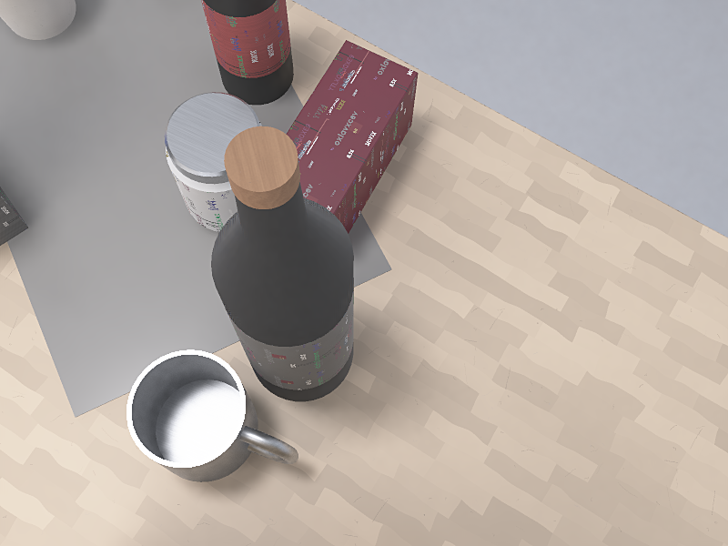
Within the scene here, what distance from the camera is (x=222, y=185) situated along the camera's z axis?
588 mm

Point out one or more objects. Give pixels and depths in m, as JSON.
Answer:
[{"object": "mug", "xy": [197, 418], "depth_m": 0.611}, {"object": "box", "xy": [352, 129], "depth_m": 0.608}]

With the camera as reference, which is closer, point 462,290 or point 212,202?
point 212,202

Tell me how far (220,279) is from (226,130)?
17.4 cm

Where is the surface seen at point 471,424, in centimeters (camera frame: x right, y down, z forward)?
(7.7, 10.9, 61.6)

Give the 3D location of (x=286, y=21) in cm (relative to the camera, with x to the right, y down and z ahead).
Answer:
(-5.8, -18.7, 63.8)

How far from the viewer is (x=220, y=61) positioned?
0.66m

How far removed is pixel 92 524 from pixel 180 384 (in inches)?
4.37

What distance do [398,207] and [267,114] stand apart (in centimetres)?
13.4

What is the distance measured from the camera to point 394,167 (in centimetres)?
68.6

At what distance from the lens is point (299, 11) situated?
0.74 meters

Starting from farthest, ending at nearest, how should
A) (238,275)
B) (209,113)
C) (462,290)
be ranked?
(462,290) → (209,113) → (238,275)

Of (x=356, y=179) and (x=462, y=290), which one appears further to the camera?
(x=462, y=290)

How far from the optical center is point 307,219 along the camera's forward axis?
1.331 feet

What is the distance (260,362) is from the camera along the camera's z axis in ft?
1.75

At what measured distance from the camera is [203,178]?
1.894 feet

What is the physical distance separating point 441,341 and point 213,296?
17.4 cm

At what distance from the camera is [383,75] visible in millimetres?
624
